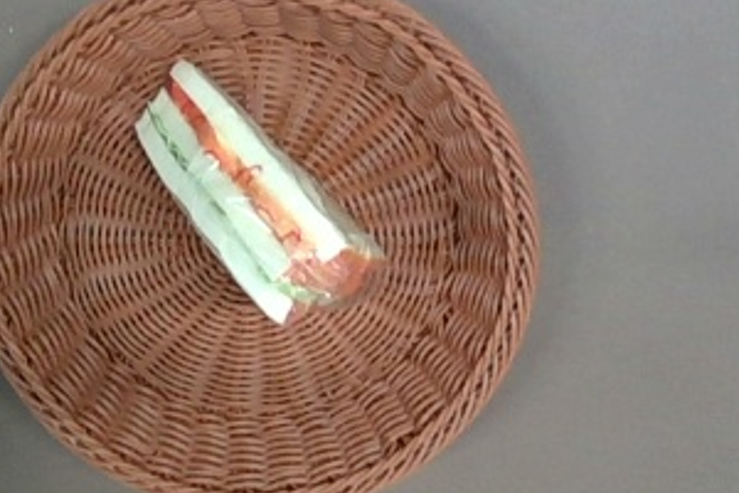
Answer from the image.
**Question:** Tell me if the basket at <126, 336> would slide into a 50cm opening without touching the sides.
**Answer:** yep

